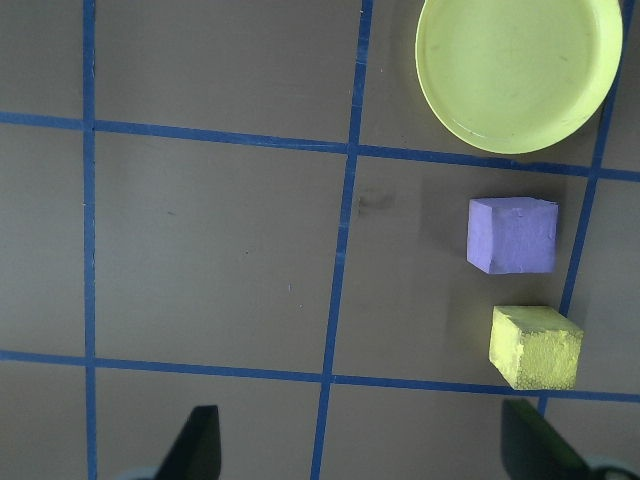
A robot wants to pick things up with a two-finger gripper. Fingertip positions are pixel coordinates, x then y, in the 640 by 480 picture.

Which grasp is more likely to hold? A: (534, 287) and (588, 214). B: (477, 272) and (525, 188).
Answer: B

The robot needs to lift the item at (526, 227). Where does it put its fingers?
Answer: [[507, 277], [514, 185]]

